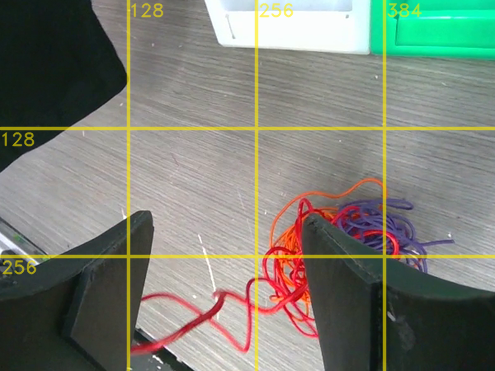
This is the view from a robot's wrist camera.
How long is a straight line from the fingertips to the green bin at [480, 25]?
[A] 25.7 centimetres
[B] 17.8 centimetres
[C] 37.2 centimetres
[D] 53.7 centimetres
[B] 17.8 centimetres
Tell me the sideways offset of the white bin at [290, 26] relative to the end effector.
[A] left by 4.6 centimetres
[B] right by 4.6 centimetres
[B] right by 4.6 centimetres
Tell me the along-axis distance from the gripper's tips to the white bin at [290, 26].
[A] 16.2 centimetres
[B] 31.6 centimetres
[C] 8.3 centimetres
[A] 16.2 centimetres
